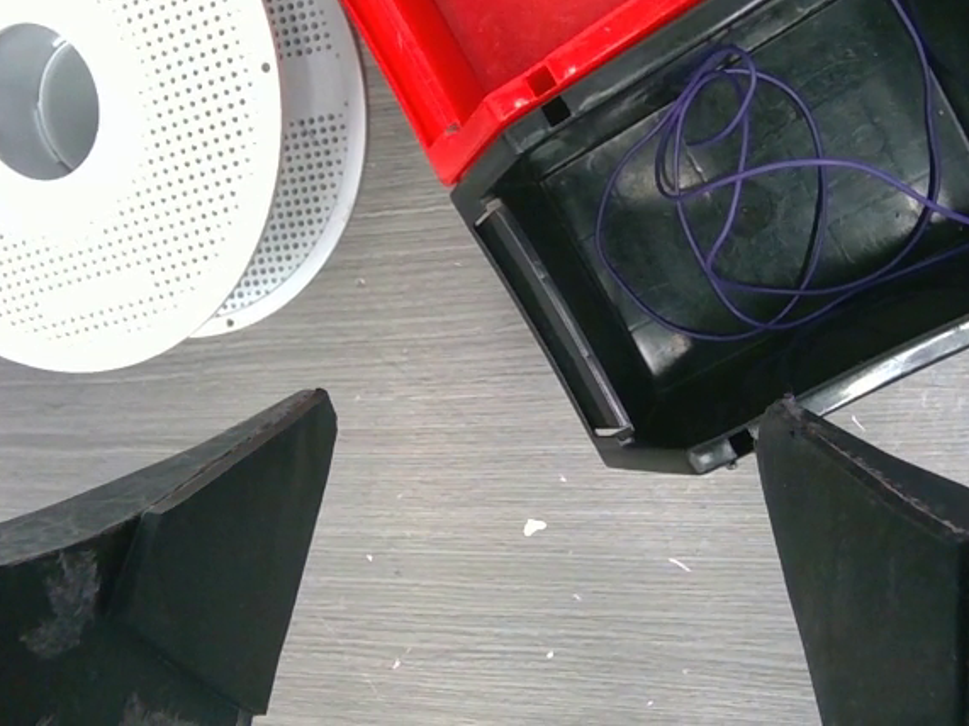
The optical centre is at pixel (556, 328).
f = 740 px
Q: xyz of the white perforated plastic reel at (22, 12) relative to the camera, in m, axes x right, y down, z forward.
A: -0.186, -0.110, 0.253
